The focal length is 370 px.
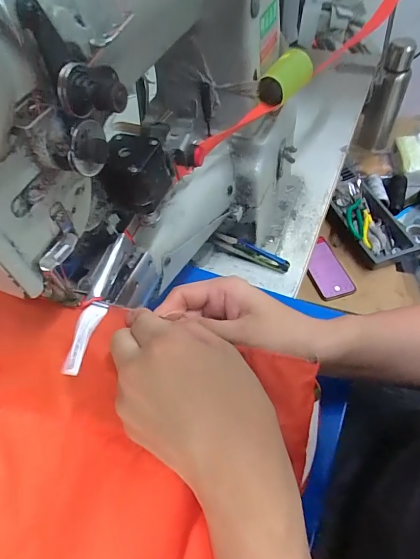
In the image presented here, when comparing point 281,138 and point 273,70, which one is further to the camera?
point 281,138

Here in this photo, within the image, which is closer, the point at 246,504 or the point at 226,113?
the point at 246,504

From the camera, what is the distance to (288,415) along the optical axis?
0.262 meters

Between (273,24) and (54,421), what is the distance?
1.467 ft

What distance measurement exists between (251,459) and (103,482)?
0.152 m

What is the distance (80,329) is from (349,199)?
78.5 centimetres

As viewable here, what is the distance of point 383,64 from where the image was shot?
0.796 m

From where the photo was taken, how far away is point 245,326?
274mm

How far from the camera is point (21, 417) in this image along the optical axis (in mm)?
304

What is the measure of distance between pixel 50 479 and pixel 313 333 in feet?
0.796

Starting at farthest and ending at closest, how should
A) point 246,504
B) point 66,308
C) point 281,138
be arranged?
point 281,138, point 66,308, point 246,504

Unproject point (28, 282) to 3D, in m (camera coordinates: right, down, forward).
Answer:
(-0.106, 0.002, 0.214)

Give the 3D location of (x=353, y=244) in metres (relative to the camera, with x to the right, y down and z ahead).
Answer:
(0.341, -0.084, 0.869)

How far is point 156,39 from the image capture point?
0.871ft

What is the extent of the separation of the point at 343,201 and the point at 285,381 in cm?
72.7

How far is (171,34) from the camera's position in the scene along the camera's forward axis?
291 mm

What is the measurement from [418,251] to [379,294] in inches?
5.21

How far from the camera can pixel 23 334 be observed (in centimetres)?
29.2

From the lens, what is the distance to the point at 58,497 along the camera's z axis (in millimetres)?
294

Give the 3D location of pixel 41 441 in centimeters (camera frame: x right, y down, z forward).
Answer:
(-13.8, 13.3, 30.1)

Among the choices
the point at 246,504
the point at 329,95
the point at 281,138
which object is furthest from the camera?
the point at 329,95

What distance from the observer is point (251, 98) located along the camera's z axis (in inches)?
15.55

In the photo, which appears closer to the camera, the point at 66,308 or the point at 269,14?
the point at 66,308
